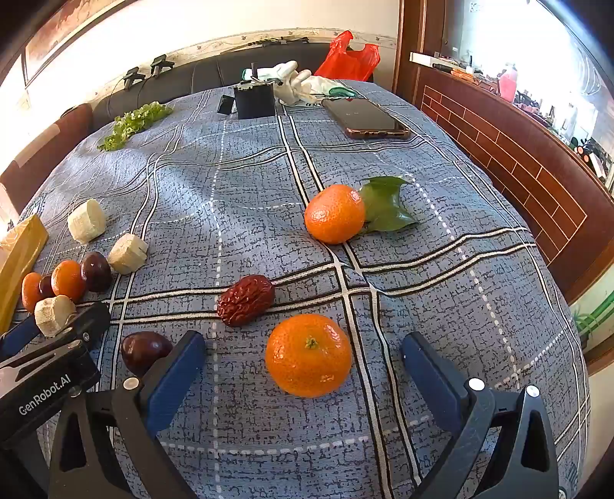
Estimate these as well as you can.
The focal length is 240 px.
What's the depth to the surface at (165, 329)? Answer in a sentence.
It's roughly 11.3 cm from the lens.

depth from camera for the surface at (256, 461)
Tell me briefly.
Somewhere near 7.3 cm.

Which one is closer to the lens, the surface at (365, 386) or the surface at (382, 84), in this image? Tell me briefly.
Looks like the surface at (365, 386).

Which one is closer to the lens, the surface at (257, 437) or the surface at (298, 103), in this image? Answer in a sentence.
The surface at (257, 437) sits closer.

